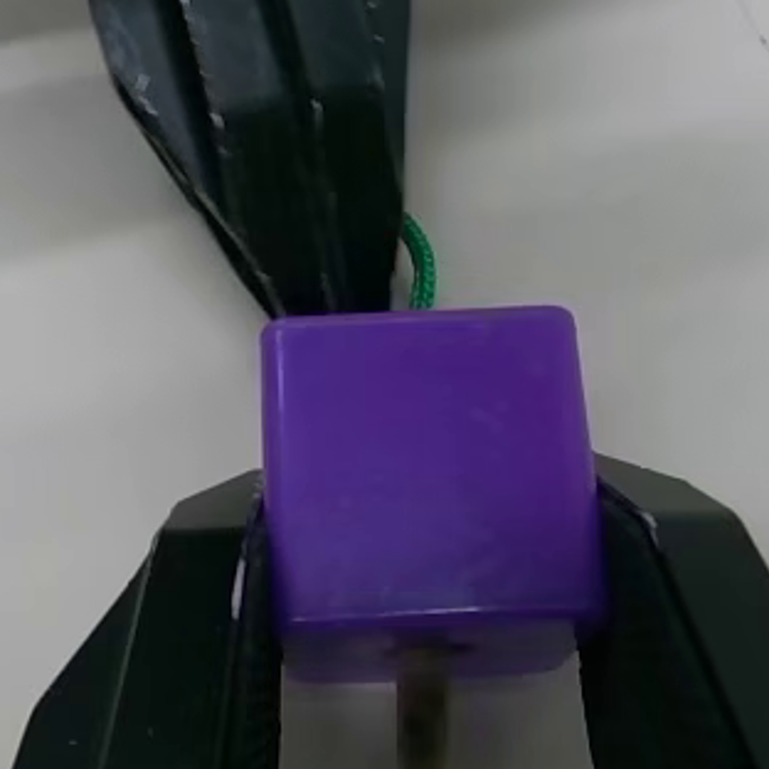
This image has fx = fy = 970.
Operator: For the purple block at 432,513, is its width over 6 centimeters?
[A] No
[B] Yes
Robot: A
